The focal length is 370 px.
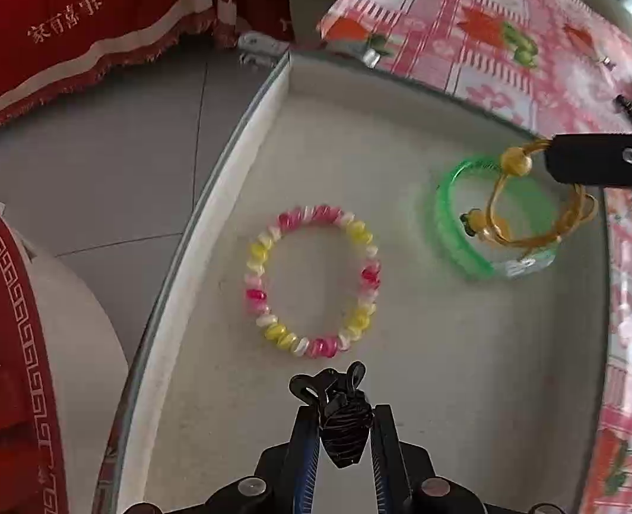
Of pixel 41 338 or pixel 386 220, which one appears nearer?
pixel 386 220

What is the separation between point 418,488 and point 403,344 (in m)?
0.098

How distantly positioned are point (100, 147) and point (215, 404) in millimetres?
915

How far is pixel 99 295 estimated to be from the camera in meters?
0.698

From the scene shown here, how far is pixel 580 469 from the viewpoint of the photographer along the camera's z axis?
0.122 meters

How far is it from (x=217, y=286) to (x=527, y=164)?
147 mm

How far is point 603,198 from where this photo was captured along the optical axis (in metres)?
0.175

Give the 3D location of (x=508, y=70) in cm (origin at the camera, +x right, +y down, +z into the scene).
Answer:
(15.6, -16.8, 25.4)

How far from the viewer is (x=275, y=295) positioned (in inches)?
6.55

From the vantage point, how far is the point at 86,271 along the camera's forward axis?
2.338 ft

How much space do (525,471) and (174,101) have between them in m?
1.008

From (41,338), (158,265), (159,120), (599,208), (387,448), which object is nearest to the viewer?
(387,448)

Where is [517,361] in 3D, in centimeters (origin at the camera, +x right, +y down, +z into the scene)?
(10.5, 5.1, 16.5)

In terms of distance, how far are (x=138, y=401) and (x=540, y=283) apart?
210mm

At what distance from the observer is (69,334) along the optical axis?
0.408m

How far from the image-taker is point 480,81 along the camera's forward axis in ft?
0.798

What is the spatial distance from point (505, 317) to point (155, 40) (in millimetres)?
970

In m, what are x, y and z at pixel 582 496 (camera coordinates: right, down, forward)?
(0.129, 0.109, 0.113)

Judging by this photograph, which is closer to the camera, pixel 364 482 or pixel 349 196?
pixel 364 482

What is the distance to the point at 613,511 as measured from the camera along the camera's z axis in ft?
0.455

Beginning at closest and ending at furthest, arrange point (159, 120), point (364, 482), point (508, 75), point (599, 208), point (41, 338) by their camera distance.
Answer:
point (364, 482) → point (599, 208) → point (508, 75) → point (41, 338) → point (159, 120)

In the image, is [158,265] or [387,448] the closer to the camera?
[387,448]

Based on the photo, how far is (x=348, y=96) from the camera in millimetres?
203
